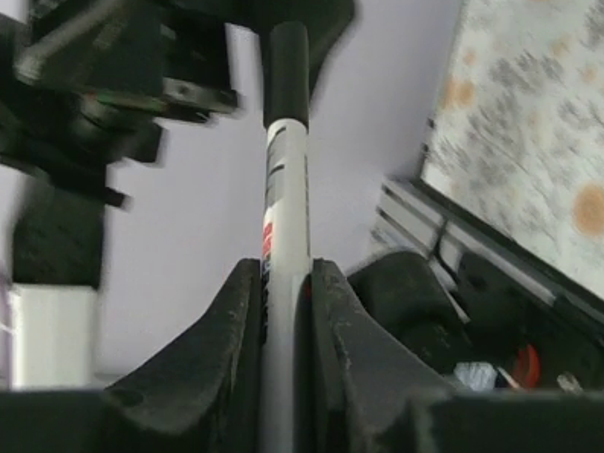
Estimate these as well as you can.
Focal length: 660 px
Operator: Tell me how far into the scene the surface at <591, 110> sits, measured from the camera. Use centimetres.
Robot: 50.1
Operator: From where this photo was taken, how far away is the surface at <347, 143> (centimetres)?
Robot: 80.1
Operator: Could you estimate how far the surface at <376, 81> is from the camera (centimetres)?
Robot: 78.1
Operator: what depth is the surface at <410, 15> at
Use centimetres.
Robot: 76.4
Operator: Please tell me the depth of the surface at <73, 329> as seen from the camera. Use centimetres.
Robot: 42.1
